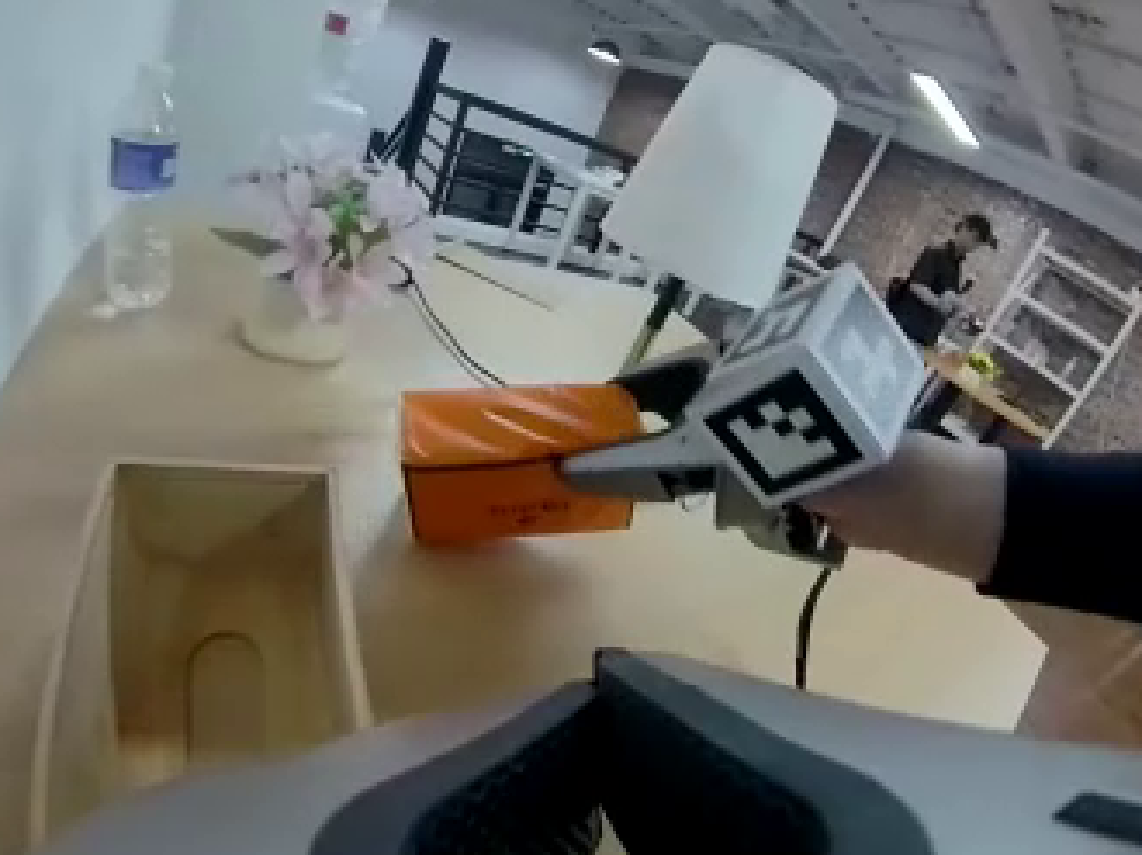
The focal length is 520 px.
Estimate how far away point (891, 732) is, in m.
0.066
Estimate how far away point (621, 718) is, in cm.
9.2
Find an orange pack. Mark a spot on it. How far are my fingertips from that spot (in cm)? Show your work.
Where the fingertips would meet: at (632, 646), depth ≈ 11.0 cm
Orange pack: at (479, 455), depth ≈ 29.3 cm
Forward = object depth - fingertip depth = 29.3 - 11.0 = 18.3 cm
Right of the fingertips ≈ -7.5 cm
Down from the fingertips ≈ -2.5 cm
Straight-line distance = √(forward² + right² + down²) = √(18.3² + (-7.5)² + (-2.5)²) = 19.9 cm
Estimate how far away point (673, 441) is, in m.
0.262
